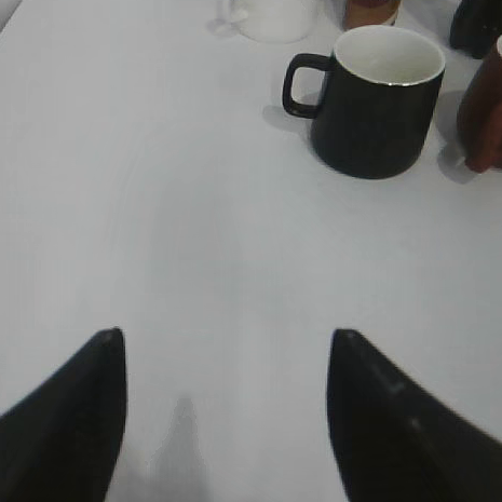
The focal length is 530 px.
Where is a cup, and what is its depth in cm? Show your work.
Position in the image: (372, 112)
Edges: (337, 170), (379, 26)
Span in pixels = √((379 - 337)² + (170 - 26)²) = 150 px
Real span ≈ 11.5 cm
Distance = focal length · real span / span in pixels = 530 · 11.5 / 150 = 40.6 cm
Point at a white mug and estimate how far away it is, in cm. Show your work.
Position in the image: (272, 13)
Edges: (222, 13), (316, 13)
Span in pixels = 316 - 222 = 94 px
Real span ≈ 10.0 cm
Distance = focal length · real span / span in pixels = 530 · 10.0 / 94 = 56.4 cm
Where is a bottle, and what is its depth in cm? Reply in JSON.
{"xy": [488, 11], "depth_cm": 51.1}
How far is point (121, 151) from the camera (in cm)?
43.8
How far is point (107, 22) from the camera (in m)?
0.584
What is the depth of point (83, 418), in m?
0.089
